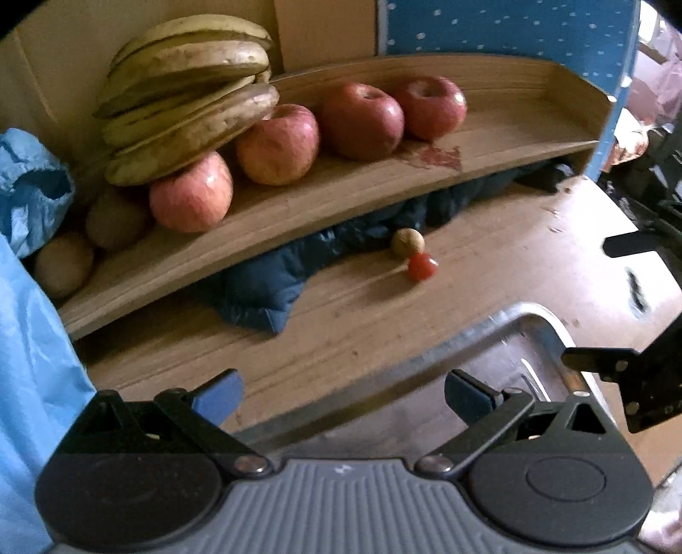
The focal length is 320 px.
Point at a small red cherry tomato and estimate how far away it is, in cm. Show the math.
Pixel: (422, 266)
Edges: (410, 277), (431, 256)
Size in the image = sqrt((431 - 410)**2 + (277 - 256)**2) = 30 px
Real size ~ 2.5 cm
Distance from the camera = focal length * real size / size in the image = 320 * 2.5 / 30 = 26.7 cm
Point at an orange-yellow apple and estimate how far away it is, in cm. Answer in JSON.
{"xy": [278, 151], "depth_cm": 20.0}
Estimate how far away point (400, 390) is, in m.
0.22
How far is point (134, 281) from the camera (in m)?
0.20
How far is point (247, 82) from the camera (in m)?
0.19
